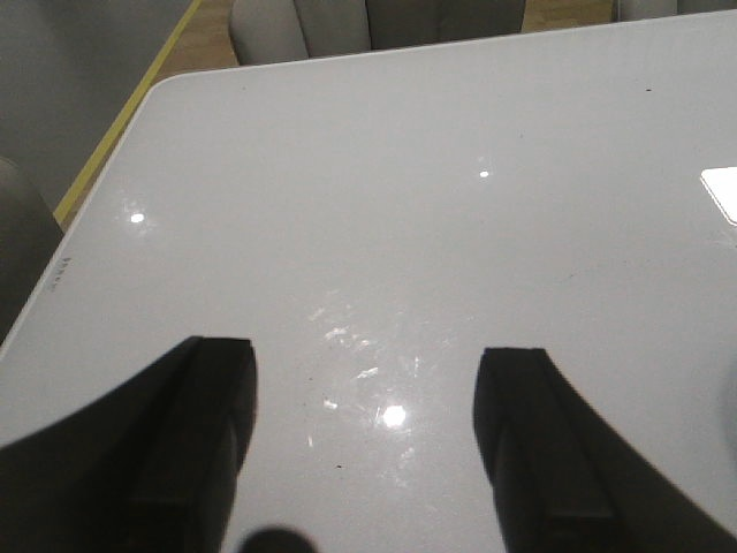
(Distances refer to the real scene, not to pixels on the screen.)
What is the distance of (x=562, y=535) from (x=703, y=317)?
404 millimetres

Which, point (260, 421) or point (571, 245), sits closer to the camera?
point (260, 421)

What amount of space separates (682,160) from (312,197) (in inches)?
14.11

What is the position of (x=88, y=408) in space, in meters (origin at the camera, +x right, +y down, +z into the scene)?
(-0.041, 0.023, 0.083)

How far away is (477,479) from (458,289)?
15.7 centimetres

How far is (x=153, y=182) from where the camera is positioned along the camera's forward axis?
62.9cm

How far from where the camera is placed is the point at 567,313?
1.406 ft

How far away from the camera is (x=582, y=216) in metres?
0.504

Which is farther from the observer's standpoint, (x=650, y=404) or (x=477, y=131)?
(x=477, y=131)

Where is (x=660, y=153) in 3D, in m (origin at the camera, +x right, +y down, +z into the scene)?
(0.283, -0.094, 0.554)

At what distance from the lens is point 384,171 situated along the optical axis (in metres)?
0.592

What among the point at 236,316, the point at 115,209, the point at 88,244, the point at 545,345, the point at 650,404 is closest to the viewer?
the point at 650,404

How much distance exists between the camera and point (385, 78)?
73.7 centimetres

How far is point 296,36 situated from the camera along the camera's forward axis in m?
1.010

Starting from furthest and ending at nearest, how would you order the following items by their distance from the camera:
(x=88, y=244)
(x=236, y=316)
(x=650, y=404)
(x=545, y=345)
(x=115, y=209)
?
(x=115, y=209), (x=88, y=244), (x=236, y=316), (x=545, y=345), (x=650, y=404)

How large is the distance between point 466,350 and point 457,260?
0.309 feet

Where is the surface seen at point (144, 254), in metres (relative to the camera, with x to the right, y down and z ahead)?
(-0.215, 0.003, 0.543)

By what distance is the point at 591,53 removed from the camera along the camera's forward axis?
712mm

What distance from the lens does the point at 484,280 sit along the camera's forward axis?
46.4 centimetres

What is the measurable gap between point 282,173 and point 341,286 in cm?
18.9

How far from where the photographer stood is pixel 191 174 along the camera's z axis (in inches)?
24.91

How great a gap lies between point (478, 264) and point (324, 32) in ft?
2.330
